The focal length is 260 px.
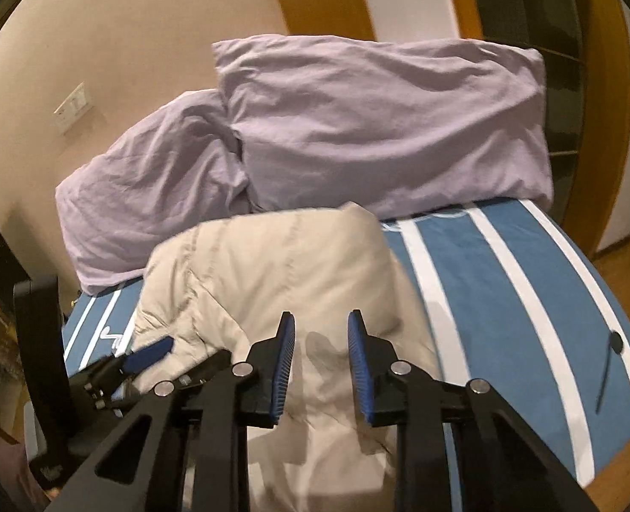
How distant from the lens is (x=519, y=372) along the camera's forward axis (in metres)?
0.198

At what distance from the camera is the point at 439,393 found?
6.1 centimetres

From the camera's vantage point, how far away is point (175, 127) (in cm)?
39.3

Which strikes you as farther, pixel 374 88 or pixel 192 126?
pixel 192 126

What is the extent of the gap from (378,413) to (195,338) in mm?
180

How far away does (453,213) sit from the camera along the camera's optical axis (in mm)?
409

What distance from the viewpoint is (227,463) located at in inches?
1.63

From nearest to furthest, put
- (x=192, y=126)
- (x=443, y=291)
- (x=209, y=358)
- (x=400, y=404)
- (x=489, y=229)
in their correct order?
(x=400, y=404), (x=209, y=358), (x=443, y=291), (x=489, y=229), (x=192, y=126)

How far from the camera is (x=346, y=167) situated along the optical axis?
37.9cm

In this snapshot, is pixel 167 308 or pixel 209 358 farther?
pixel 167 308

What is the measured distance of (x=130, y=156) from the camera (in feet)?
1.322

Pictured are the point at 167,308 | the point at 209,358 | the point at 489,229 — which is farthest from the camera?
the point at 489,229

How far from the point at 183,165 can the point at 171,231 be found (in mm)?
132

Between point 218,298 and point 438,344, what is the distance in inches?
9.16

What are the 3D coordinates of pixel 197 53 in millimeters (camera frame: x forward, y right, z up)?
(380, -244, 413)

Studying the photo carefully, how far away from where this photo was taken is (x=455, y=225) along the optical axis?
0.388 metres

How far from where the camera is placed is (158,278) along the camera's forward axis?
0.235 meters

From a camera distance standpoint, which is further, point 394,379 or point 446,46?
point 446,46

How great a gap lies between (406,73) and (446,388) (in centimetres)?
44.5

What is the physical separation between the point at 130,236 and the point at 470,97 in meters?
0.713

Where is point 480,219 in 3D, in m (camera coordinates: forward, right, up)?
(0.383, 0.282, 0.062)

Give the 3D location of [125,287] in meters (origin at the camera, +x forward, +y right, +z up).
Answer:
(0.516, -0.464, -0.077)

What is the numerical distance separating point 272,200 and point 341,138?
0.536 feet
